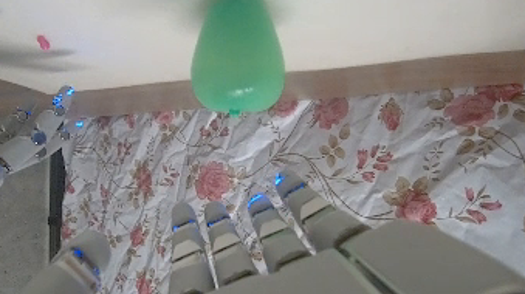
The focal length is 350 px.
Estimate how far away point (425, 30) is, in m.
0.283
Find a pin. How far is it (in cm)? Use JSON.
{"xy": [41, 44], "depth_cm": 33.4}
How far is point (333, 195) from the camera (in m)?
0.604
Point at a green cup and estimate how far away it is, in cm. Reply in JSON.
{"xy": [237, 50], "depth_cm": 22.9}
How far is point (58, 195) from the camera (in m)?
1.033
